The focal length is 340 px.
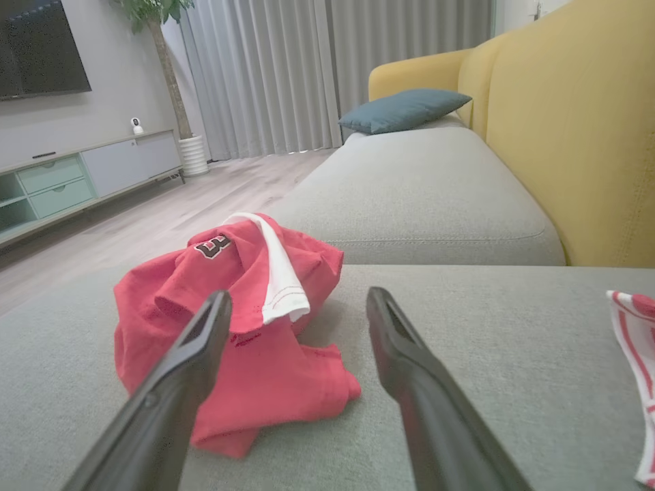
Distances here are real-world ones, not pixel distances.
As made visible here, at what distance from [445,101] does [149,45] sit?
9.550 ft

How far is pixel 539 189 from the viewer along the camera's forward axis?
69.3cm

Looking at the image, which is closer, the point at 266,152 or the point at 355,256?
the point at 355,256

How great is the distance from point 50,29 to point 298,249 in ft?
9.932

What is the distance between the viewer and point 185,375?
0.071 metres

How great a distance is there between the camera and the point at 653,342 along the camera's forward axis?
21.8cm

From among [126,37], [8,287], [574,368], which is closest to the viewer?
[574,368]

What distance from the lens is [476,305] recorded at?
0.983 feet

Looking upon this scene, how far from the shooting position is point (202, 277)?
20.0cm

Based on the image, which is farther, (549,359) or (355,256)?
(355,256)

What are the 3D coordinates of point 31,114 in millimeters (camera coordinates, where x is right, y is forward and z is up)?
(-1958, 2068, 876)

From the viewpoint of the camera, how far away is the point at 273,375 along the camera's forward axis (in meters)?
0.194

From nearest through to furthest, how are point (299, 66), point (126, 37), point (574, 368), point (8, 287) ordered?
point (574, 368), point (8, 287), point (126, 37), point (299, 66)

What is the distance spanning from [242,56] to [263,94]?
414 millimetres

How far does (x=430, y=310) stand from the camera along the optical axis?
0.299 metres

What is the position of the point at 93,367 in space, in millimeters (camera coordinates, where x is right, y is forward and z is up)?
(-214, 279, -111)

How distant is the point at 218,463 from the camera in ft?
0.606

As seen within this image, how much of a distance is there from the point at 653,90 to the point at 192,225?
6.211 feet

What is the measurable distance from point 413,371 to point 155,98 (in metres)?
3.771

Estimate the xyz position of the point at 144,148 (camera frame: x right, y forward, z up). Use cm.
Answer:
(-145.8, 262.0, 78.1)

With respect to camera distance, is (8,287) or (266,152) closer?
(8,287)

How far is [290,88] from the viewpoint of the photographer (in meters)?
3.623

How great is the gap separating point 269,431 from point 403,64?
2866 mm
